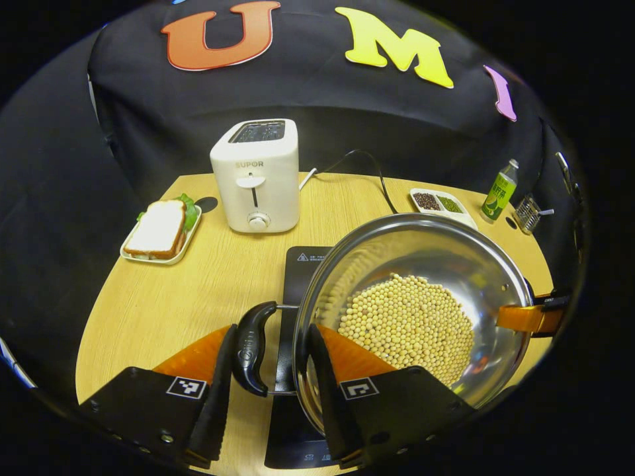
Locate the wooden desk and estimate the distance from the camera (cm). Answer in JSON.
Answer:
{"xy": [176, 297], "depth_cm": 23.8}

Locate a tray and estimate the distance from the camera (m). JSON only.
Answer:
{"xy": [169, 262], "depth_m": 0.264}

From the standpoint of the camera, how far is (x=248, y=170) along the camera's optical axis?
0.804 ft

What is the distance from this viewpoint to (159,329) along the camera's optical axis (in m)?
0.198

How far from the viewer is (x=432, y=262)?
21.4cm

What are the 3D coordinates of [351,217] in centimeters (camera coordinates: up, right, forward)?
(4.2, 6.3, 38.3)

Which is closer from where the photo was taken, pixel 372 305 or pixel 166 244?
pixel 372 305

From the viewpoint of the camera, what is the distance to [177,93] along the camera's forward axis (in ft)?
1.066

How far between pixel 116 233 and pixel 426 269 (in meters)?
0.846

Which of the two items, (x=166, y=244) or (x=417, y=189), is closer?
(x=166, y=244)

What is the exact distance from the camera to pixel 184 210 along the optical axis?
31.5cm

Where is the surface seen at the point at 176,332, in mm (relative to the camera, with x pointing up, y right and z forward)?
(-141, -175, 201)

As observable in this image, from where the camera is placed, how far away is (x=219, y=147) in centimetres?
23.9

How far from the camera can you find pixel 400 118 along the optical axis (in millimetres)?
463

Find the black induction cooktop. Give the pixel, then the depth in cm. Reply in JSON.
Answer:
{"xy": [300, 264], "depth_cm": 23.1}

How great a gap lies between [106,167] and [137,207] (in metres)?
0.220

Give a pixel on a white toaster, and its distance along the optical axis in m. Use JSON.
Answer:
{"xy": [255, 175], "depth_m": 0.252}

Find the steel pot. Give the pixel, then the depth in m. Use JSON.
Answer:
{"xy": [414, 311], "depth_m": 0.194}

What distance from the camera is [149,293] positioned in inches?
9.12

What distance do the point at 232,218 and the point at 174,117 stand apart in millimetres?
416

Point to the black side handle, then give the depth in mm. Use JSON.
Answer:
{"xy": [253, 347], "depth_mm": 110}

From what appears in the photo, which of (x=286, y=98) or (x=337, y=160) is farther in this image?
(x=337, y=160)

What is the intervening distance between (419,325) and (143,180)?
0.806 meters
